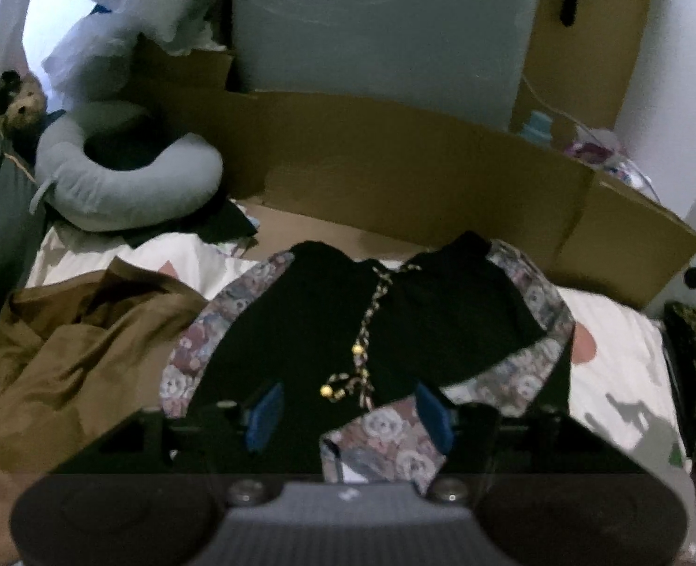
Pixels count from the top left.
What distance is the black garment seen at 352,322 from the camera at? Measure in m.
0.376

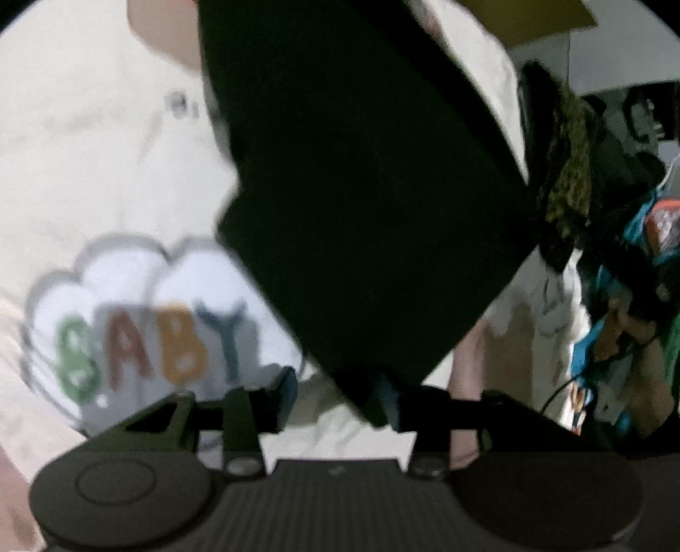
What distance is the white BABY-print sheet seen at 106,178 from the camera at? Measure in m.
0.128

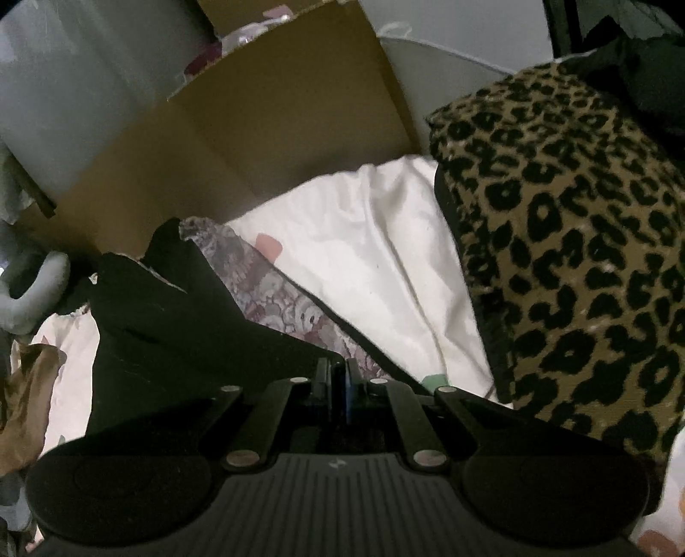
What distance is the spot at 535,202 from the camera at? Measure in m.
0.141

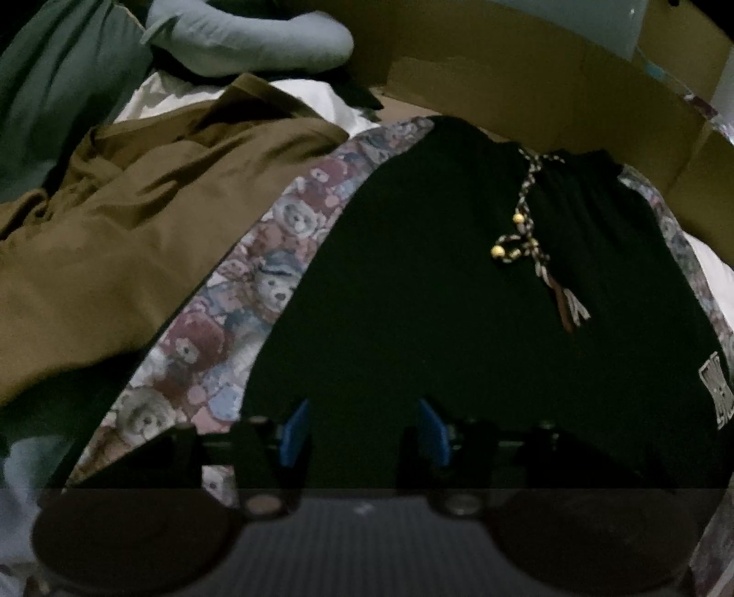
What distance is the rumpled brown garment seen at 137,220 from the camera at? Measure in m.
0.224

